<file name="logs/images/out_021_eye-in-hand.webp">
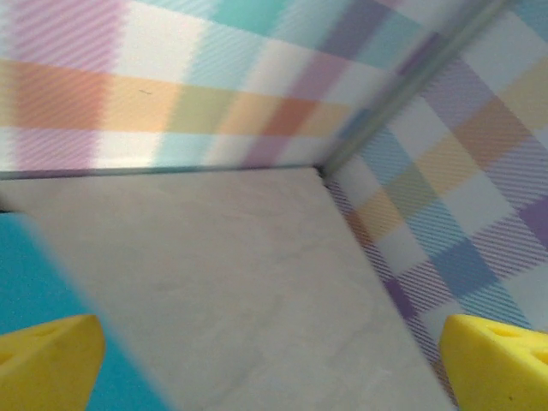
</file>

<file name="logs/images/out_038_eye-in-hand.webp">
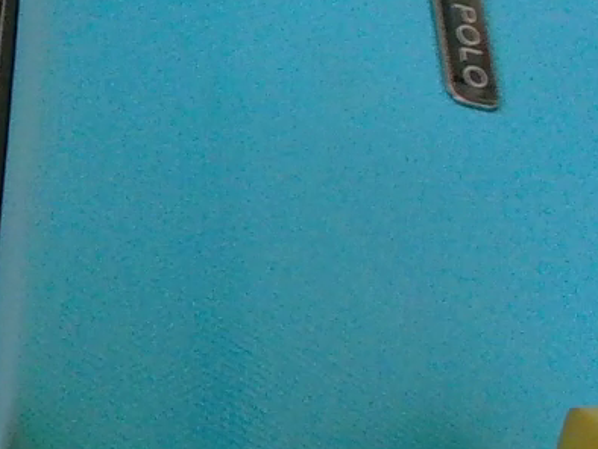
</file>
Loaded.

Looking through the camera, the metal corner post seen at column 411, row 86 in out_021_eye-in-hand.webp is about 629 millimeters away.
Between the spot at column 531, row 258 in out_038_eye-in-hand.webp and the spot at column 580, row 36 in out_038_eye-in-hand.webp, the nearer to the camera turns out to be the spot at column 531, row 258 in out_038_eye-in-hand.webp.
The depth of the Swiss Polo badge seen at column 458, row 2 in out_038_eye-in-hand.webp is 150 millimeters.
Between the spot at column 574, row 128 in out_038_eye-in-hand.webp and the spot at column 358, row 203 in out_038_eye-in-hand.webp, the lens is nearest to the spot at column 358, row 203 in out_038_eye-in-hand.webp.
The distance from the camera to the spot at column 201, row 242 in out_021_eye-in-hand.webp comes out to 505 millimeters.
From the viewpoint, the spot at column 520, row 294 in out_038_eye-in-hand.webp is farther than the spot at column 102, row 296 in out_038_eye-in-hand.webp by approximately 29 millimeters.
